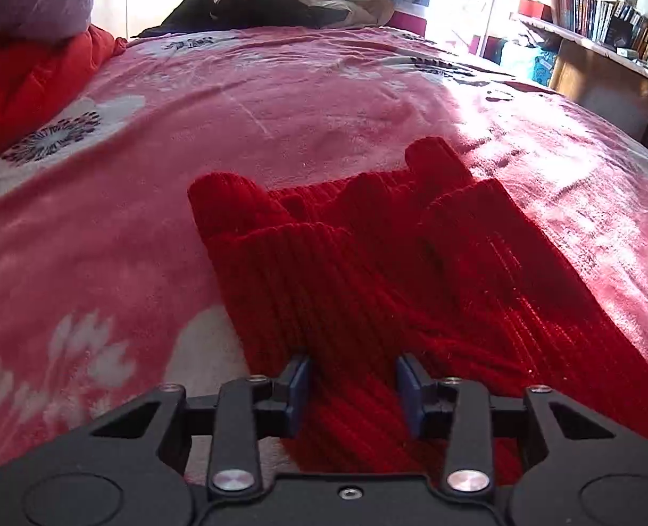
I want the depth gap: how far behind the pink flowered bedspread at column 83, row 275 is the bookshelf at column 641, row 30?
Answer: 74.9 cm
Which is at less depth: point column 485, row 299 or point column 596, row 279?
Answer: point column 485, row 299
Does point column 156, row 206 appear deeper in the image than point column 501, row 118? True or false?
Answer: false
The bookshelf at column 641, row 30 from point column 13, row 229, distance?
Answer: 180.6 cm
